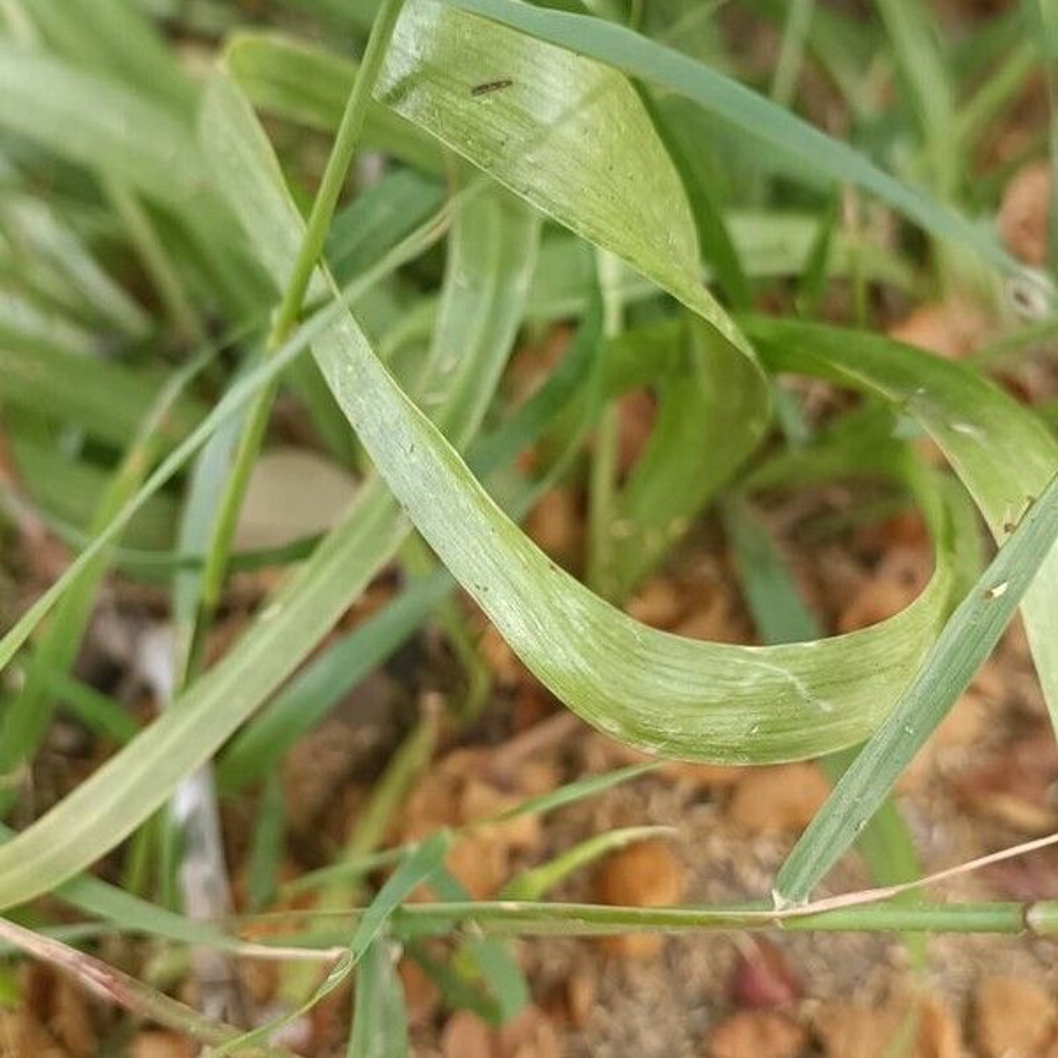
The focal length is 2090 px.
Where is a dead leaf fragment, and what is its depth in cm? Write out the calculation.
Pixel: (291, 498)
Edges: (235, 531), (341, 468)
Size in the image = √((341 - 235)² + (531 - 468)²) = 123 px
Physical size ≈ 2.1 cm
Depth = focal length × physical size / size in the image = 2090 × 2.1 / 123 = 35.7 cm
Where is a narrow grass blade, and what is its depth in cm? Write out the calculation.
Pixel: (573, 861)
Edges: (499, 896), (670, 827)
Size in the image = √((670 - 499)² + (896 - 827)²) = 184 px
Physical size ≈ 2.6 cm
Depth = focal length × physical size / size in the image = 2090 × 2.6 / 184 = 29.5 cm
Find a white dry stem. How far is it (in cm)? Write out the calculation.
Pixel: (194, 843)
Edges: (159, 625), (233, 1023)
Size in the image = √((233 - 159)² + (1023 - 625)²) = 405 px
Physical size ≈ 6.2 cm
Depth = focal length × physical size / size in the image = 2090 × 6.2 / 405 = 32.0 cm
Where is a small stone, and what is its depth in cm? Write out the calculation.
Pixel: (639, 891)
Edges: (628, 956), (648, 841)
Size in the image = √((648 - 628)² + (956 - 841)²) = 117 px
Physical size ≈ 1.8 cm
Depth = focal length × physical size / size in the image = 2090 × 1.8 / 117 = 32.2 cm
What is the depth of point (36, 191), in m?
0.363
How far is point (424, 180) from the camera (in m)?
0.314
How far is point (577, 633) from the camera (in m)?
0.253
